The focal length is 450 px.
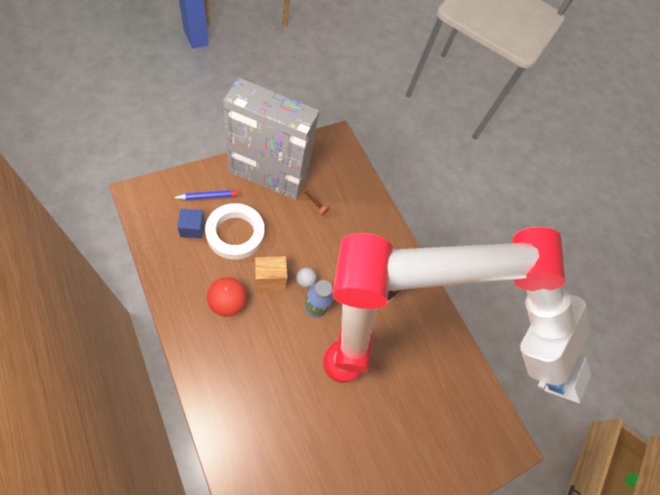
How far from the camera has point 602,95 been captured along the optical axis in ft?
7.957

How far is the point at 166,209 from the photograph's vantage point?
913 mm

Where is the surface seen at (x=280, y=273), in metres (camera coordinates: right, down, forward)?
(-0.091, 0.048, 0.823)

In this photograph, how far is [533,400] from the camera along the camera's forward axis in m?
1.632

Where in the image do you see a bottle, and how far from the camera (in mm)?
[318,299], 793 mm

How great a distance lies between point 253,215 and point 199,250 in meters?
0.127

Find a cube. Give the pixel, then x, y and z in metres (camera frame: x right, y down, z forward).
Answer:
(190,223), at (-0.266, -0.045, 0.861)

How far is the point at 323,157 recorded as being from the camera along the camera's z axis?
103.0cm

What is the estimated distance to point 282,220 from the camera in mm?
944

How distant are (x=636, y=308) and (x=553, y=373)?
63.88 inches

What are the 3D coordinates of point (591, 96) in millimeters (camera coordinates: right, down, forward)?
(1404, -811, 2409)

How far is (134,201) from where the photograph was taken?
91.0 centimetres

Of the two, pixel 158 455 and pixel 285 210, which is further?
pixel 158 455

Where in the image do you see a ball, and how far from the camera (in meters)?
(306, 277), 0.855 meters

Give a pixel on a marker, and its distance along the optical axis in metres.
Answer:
(208, 195), 0.927 metres

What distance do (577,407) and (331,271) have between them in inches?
50.51

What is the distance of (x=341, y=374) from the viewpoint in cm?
79.0

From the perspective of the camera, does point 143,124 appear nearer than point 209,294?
No

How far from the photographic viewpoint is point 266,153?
869 millimetres

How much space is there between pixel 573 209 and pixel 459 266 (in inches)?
73.24
